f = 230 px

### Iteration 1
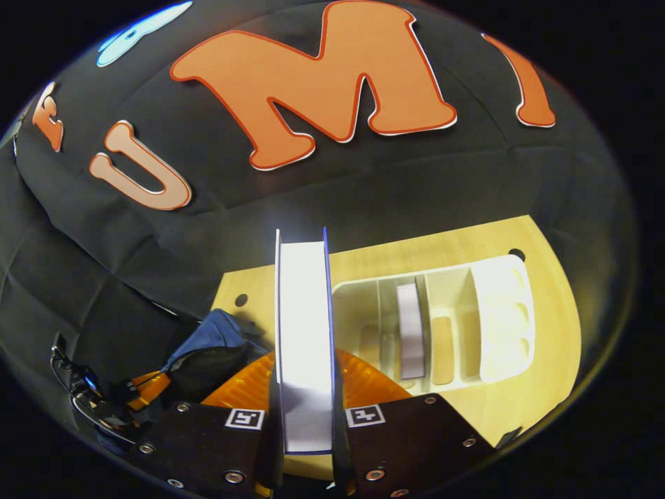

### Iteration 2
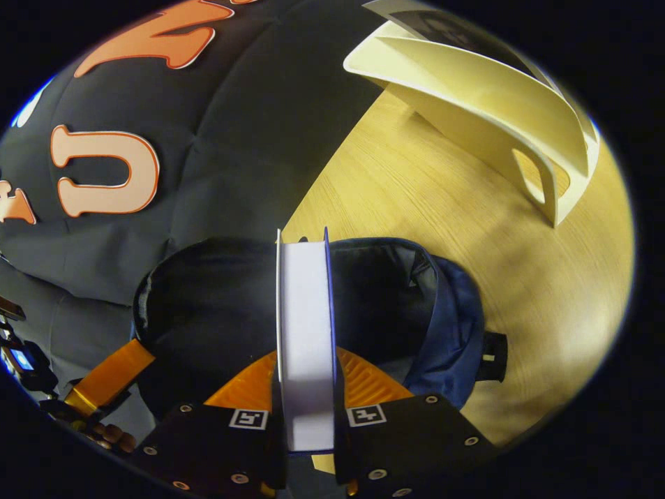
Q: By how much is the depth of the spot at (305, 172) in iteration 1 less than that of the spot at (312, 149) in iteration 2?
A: 101 mm
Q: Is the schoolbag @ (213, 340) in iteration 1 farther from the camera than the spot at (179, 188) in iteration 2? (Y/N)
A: Y
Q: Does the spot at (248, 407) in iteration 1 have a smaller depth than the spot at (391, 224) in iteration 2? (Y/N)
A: Y
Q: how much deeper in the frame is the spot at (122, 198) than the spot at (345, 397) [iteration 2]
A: Approx. 270 mm
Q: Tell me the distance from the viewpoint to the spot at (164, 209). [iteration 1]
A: Approx. 464 mm
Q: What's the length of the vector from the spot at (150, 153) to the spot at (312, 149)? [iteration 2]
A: Approx. 369 mm
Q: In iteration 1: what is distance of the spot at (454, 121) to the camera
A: Approx. 272 mm
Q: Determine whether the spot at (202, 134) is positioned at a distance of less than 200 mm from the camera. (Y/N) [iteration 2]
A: N
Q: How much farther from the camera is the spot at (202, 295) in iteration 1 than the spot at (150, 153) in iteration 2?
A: 471 mm
